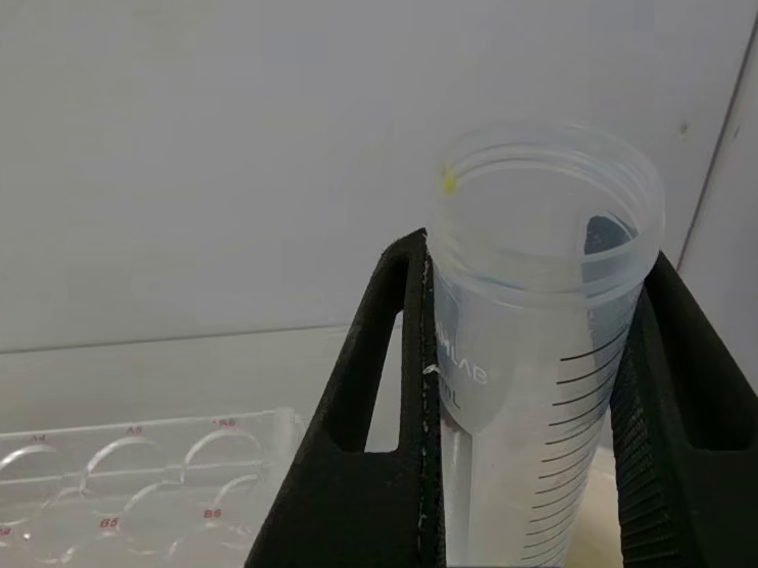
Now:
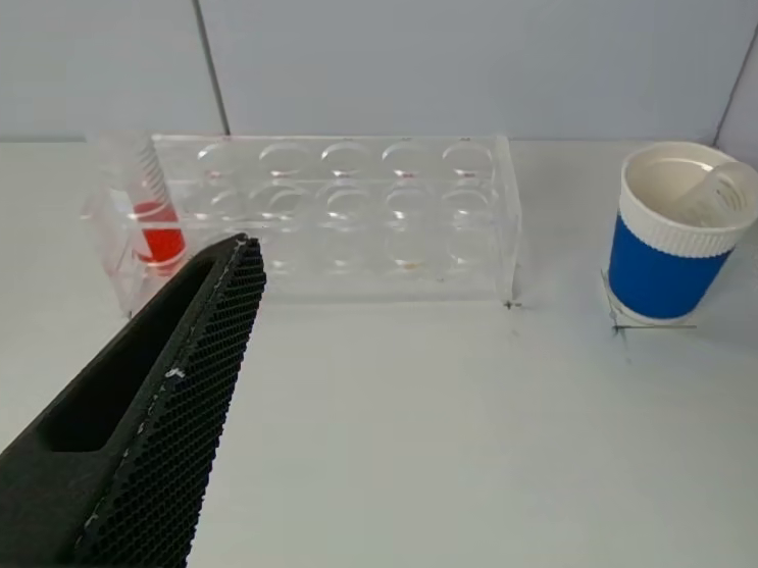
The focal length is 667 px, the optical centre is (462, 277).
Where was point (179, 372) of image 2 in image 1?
on the gripper
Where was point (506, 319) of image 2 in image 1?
out of view
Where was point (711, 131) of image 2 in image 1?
hidden
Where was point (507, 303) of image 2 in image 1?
out of view
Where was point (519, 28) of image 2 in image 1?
[342, 200]
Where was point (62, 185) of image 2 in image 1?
out of view
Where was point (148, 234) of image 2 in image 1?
out of view
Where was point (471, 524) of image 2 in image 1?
out of view
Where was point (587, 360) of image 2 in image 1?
out of view
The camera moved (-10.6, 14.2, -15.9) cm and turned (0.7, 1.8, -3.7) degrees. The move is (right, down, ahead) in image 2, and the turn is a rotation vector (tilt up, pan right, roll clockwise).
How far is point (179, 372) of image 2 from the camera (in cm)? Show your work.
Same point in image 1: it moves with the camera, so can't triangulate
Estimated depth: about 9.0 cm
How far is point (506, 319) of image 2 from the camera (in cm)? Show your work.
Same point in image 1: out of view, so can't triangulate
Estimated depth: about 41.1 cm
